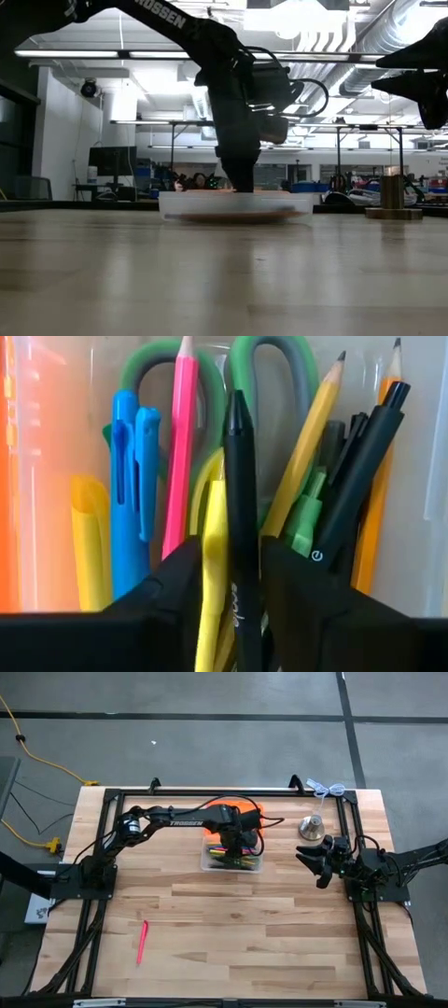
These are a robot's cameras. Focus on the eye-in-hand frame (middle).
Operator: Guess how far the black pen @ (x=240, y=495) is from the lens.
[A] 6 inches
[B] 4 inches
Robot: B
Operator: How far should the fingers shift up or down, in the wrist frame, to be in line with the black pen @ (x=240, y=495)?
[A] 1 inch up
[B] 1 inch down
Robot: A
